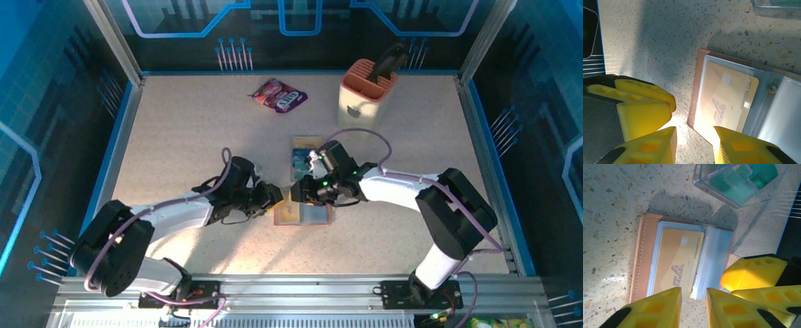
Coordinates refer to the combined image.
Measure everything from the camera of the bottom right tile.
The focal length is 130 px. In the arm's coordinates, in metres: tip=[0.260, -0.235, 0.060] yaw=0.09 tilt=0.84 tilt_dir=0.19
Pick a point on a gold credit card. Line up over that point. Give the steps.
Gold credit card: pixel (676, 263)
Where the gripper would land: (660, 272)
Error right in the image: about 0.018 m
Error up in the image: about 0.002 m
Image right, in the arm's axes = (cos(yaw), sin(yaw)) = (cos(0.09), sin(0.09)) = (0.996, 0.090)
Image up, in the arm's axes = (-sin(yaw), cos(yaw)) = (-0.090, 0.996)
Move = error right * image right + error up * image up = 0.018 * (0.996, 0.090) + 0.002 * (-0.090, 0.996) = (0.018, 0.004) m
New position = tip + move = (0.260, -0.235) + (0.018, 0.004) = (0.278, -0.231) m
Distance to move = sqrt(0.018^2 + 0.004^2) = 0.018 m
Lined up before moving (within 0.02 m)? 0.018 < 0.02, so yes
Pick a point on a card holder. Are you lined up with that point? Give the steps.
Card holder: pixel (644, 263)
Where the gripper would land: (660, 272)
Error right in the image: about -0.012 m
Error up in the image: about 0.013 m
Image right, in the arm's axes = (cos(yaw), sin(yaw)) = (cos(0.09), sin(0.09)) = (0.996, 0.090)
Image up, in the arm's axes = (-sin(yaw), cos(yaw)) = (-0.090, 0.996)
Move = error right * image right + error up * image up = -0.012 * (0.996, 0.090) + 0.013 * (-0.090, 0.996) = (-0.013, 0.012) m
New position = tip + move = (0.260, -0.235) + (-0.013, 0.012) = (0.247, -0.223) m
Distance to move = sqrt((-0.013)^2 + 0.012^2) = 0.018 m
Lined up (within 0.02 m)? 0.018 < 0.02, so yes
